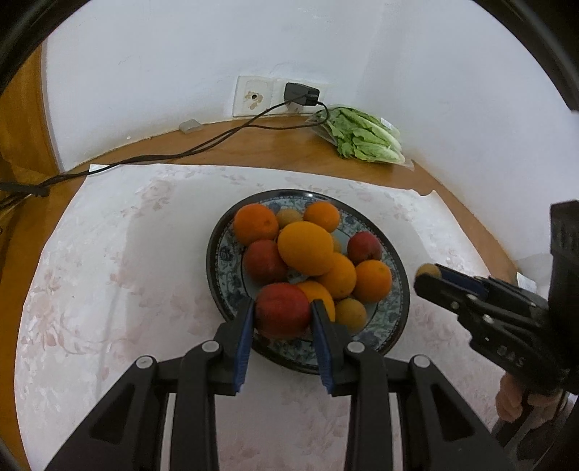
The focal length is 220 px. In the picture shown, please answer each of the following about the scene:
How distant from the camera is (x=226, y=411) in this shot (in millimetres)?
106

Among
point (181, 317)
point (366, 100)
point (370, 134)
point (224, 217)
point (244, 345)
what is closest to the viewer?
point (244, 345)

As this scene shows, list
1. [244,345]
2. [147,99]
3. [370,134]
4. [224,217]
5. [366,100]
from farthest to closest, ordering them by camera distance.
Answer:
1. [366,100]
2. [370,134]
3. [147,99]
4. [224,217]
5. [244,345]

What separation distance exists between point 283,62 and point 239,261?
1.430ft

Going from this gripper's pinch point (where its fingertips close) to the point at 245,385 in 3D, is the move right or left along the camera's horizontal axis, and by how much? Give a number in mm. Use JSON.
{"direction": "left", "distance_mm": 22}

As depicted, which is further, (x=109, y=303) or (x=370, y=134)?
(x=370, y=134)

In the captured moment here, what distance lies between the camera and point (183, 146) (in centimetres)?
28.7

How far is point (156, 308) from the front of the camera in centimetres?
13.6

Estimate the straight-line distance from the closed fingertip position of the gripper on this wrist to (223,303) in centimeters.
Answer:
3.6

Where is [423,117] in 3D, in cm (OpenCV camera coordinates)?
(39.0, -35.5, 43.9)

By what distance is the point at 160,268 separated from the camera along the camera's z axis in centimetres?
15.6

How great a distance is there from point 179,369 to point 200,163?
0.853 feet

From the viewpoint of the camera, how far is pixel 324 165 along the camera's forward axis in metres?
0.334

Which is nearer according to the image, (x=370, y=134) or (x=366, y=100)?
(x=370, y=134)

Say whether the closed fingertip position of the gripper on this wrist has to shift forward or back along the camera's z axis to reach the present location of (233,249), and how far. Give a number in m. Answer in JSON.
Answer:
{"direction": "forward", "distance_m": 0.043}

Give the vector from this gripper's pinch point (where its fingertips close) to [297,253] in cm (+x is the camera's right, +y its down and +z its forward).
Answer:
(1.1, -3.1, 0.5)

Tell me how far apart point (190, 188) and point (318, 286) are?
17.5cm

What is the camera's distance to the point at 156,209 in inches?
7.61

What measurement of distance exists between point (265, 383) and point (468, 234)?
0.478 m

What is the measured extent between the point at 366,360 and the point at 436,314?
18.4cm

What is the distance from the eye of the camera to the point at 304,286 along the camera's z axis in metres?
0.140

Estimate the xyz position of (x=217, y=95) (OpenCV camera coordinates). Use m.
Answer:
(-0.115, -0.276, 0.326)

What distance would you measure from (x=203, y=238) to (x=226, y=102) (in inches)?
12.36

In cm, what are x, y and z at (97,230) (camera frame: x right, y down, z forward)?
(-17.6, -1.7, 15.9)

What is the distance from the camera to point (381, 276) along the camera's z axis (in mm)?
156

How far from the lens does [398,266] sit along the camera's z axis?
0.193 m

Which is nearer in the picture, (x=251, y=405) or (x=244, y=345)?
(x=244, y=345)
